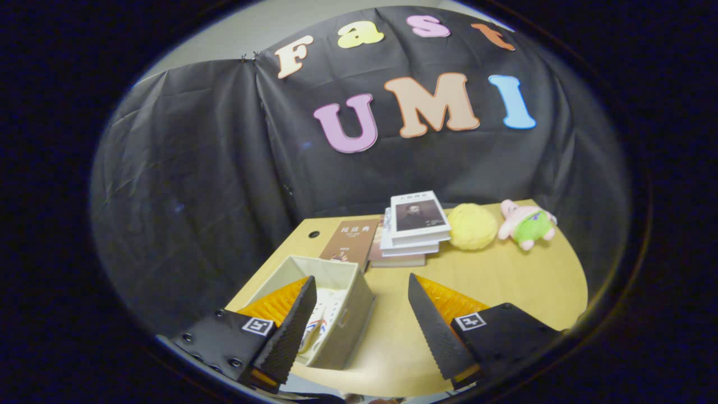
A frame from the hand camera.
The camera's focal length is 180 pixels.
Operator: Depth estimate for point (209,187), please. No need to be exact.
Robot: 25 inches.
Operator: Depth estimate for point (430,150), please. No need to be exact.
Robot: 30 inches.
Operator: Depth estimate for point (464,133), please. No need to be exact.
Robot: 26 inches.
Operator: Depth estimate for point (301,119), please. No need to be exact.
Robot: 35 inches.
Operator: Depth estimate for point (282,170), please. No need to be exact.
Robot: 40 inches.
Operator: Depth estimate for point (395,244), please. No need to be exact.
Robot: 20 inches.
